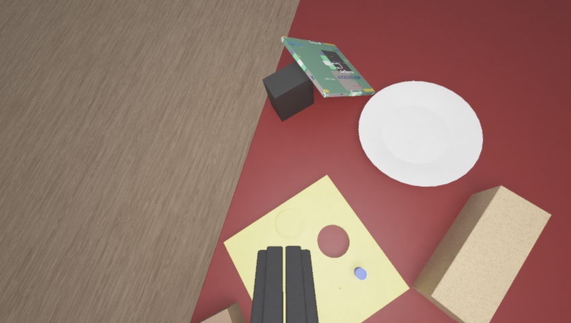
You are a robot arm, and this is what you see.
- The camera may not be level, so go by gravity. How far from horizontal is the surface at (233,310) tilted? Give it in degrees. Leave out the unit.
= 90
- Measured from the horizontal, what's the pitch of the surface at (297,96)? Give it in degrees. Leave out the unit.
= 90
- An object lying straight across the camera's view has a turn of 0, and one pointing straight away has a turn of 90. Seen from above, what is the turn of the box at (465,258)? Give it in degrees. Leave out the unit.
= 50
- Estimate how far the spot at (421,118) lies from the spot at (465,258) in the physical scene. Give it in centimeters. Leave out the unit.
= 25
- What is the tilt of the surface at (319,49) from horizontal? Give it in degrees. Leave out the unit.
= 39
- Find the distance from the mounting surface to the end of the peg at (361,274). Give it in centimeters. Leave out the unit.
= 2
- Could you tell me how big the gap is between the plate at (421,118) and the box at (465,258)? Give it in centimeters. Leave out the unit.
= 3
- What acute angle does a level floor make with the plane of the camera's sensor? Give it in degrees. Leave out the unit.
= 20
